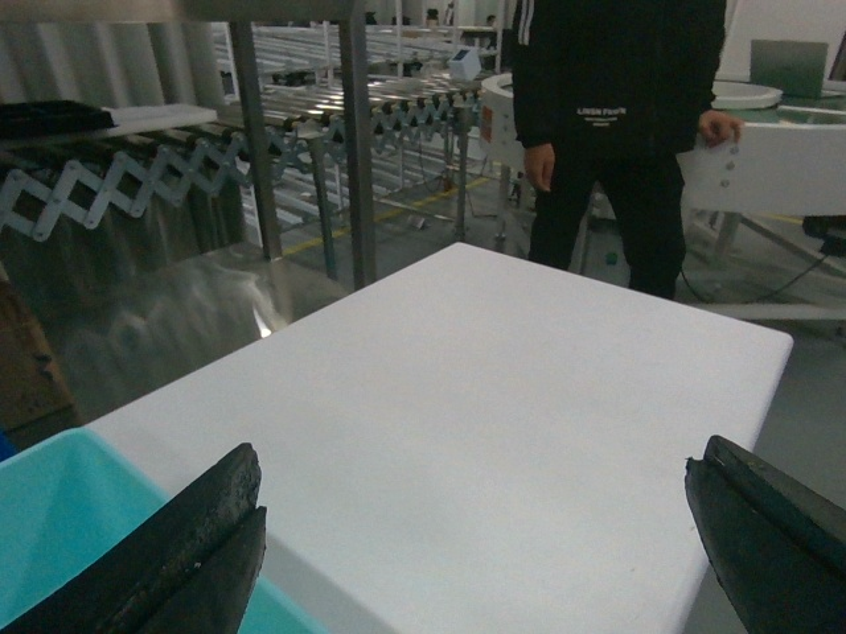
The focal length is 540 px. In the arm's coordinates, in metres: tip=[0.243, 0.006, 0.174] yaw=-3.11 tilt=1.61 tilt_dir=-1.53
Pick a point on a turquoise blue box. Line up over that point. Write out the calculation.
Turquoise blue box: pixel (60, 523)
Where the gripper would land: below the image
Error right in the image ≈ -0.244 m
Error up in the image ≈ 0.161 m
Image right, in the arm's axes = (cos(yaw), sin(yaw)) = (cos(-3.11), sin(-3.11)) = (-1.000, -0.032)
Image up, in the arm's axes = (-sin(yaw), cos(yaw)) = (0.032, -1.000)
Move = error right × image right + error up × image up = -0.244 × (-1.000, -0.032) + 0.161 × (0.032, -1.000) = (0.249, -0.153) m
Goal = tip + move = (0.243, 0.006) + (0.249, -0.153) = (0.492, -0.147) m
Distance to move = √(0.249² + (-0.153)²) = 0.292 m
Lined up to begin with (within 0.02 m)? 0.292 ≥ 0.02, so no
